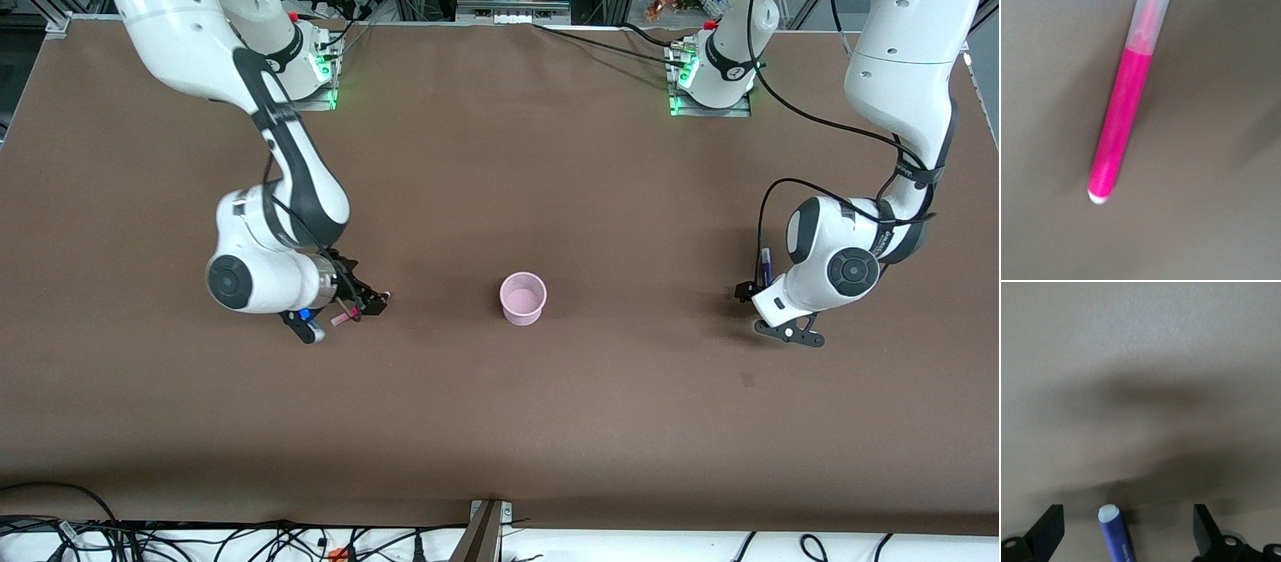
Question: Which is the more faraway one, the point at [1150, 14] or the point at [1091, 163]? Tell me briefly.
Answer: The point at [1091, 163], by depth.

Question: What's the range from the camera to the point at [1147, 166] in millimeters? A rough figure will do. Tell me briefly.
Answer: The depth is 230 millimeters.

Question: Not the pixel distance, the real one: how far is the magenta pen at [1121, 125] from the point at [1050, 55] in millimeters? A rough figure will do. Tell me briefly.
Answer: I'd say 55 millimeters.

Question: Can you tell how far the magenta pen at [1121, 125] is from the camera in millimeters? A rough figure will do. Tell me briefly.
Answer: It's roughly 208 millimeters from the lens.

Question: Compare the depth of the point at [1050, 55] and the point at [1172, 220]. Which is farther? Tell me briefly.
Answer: the point at [1172, 220]

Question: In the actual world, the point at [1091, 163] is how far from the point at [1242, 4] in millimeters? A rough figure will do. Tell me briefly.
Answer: 125 millimeters

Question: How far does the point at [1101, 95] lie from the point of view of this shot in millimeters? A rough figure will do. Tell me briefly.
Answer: Maybe 206 millimeters.

